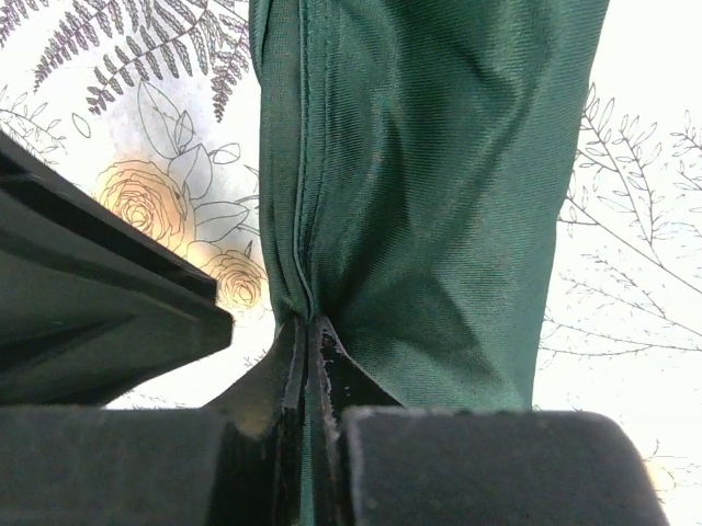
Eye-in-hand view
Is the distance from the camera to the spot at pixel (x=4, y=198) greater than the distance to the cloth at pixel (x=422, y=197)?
No
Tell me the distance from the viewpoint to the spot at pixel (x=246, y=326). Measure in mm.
Its depth is about 160mm.
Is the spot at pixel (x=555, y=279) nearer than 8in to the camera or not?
Yes
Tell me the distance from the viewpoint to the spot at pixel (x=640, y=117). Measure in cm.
Roughly 12.6cm.
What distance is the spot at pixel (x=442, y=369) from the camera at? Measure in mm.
About 143mm from the camera.
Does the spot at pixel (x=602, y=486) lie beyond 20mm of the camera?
Yes
